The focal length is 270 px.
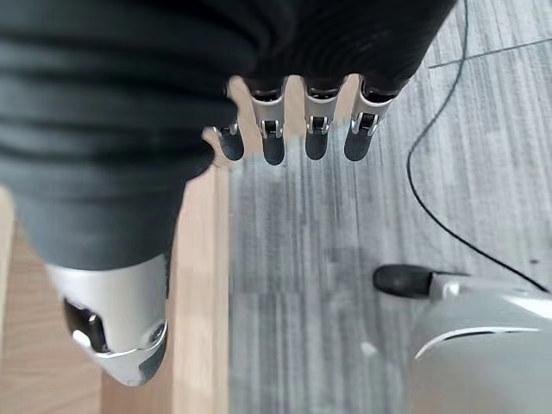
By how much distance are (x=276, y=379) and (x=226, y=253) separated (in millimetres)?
321

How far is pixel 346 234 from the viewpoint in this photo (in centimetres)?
62.7

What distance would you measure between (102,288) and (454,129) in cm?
71.1

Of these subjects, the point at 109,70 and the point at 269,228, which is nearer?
the point at 109,70

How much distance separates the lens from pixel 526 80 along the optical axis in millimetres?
547

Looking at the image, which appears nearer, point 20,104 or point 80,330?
point 20,104

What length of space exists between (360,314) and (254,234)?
311 mm

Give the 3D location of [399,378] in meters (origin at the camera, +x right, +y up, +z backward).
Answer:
(0.274, -0.317, -0.547)

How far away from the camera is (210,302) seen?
2.153ft

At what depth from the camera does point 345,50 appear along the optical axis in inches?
2.75

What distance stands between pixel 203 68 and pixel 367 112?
0.107 metres

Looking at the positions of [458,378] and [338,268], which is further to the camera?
[338,268]

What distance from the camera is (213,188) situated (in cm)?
70.0

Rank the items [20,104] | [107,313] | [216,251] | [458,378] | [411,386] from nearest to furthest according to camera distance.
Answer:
[20,104] < [107,313] < [458,378] < [411,386] < [216,251]

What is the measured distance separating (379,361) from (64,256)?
2.126ft

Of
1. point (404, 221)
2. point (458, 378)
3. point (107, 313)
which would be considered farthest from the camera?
point (404, 221)

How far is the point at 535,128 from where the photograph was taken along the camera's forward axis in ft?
1.736

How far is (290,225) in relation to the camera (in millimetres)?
682

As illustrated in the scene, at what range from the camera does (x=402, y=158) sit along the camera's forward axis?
60.7cm

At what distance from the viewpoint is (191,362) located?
650 millimetres

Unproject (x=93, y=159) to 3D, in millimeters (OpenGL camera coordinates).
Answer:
(-27, 10, -44)

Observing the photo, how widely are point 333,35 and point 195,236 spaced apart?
0.666m

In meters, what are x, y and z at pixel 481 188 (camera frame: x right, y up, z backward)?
(0.436, 0.061, -0.545)
